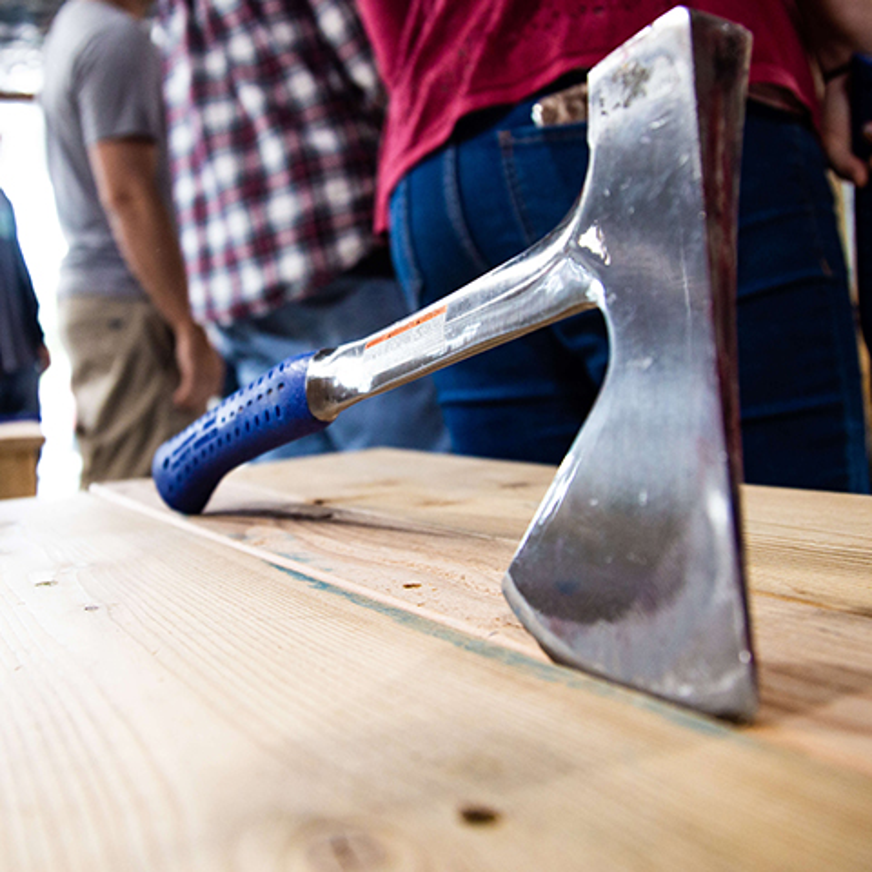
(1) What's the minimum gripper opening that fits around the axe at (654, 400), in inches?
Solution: Around 6.2 inches, I'd say.
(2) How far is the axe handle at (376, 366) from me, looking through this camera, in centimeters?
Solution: It's 37.9 centimeters away.
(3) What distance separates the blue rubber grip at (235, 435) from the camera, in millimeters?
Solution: 455 millimeters from the camera.
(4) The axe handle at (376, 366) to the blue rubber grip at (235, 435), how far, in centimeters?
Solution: 9.8 centimeters
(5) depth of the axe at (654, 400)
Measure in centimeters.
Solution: Roughly 29.8 centimeters from the viewpoint.
